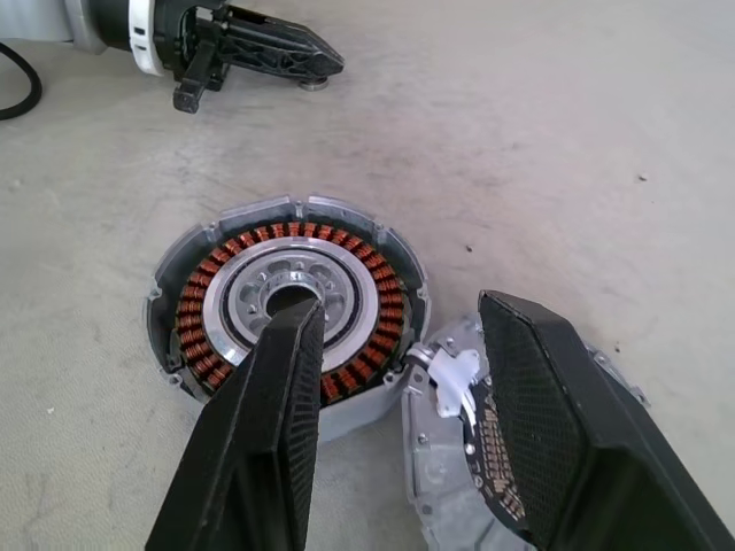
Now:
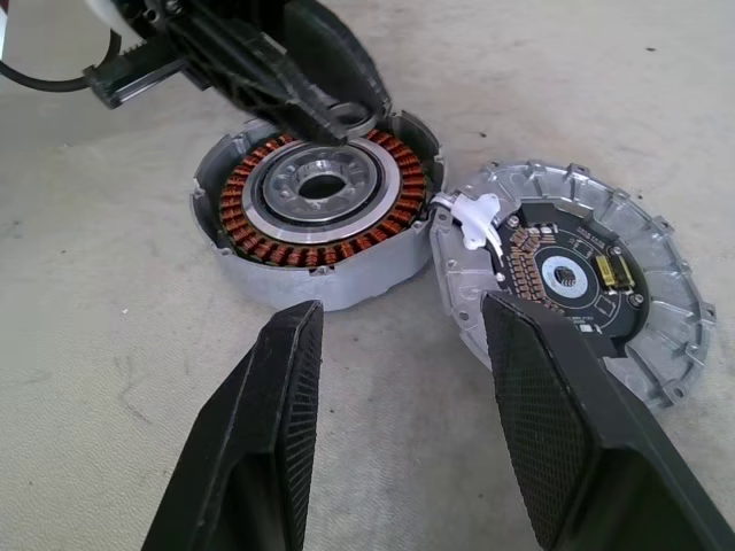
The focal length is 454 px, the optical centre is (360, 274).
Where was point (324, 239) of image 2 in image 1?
hidden
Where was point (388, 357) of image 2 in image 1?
[339, 513]
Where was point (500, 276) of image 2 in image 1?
[470, 448]
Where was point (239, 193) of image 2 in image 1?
[201, 296]
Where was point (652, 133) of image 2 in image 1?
[636, 275]
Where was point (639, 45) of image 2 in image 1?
[631, 171]
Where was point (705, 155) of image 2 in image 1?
[684, 310]
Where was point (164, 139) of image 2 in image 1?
[131, 195]
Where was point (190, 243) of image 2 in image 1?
[138, 333]
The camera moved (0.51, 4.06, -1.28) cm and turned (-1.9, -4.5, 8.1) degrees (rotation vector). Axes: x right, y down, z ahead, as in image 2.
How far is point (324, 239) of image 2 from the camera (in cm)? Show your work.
Same point in image 1: hidden, so can't triangulate
Depth: about 15.4 cm
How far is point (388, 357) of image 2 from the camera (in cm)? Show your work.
Same point in image 1: (339, 513)
Lens distortion: small
Without the rotation = (339, 513) rotated by (1.9, 4.5, -8.1) degrees = (407, 493)
Disparity in y = 493 - 357 = 136 px
Pixels from centre = 493 - 274 = 219 px
Depth = (focal length * move down - pixels from centre * move ahead) / disparity = (454 * 4.06 - 219 * (-1.28)) / 136 = (1843.24 - (-280.32)) / 136 = 2123.56 / 136 = 15.6 cm
